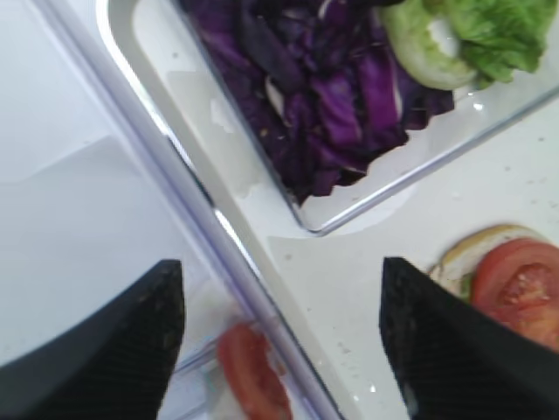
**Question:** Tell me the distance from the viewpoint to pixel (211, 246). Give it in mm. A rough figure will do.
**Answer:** 233mm

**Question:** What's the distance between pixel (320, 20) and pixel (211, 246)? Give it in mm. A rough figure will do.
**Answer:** 127mm

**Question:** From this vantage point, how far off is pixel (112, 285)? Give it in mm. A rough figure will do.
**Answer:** 226mm

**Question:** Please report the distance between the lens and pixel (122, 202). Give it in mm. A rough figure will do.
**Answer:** 218mm

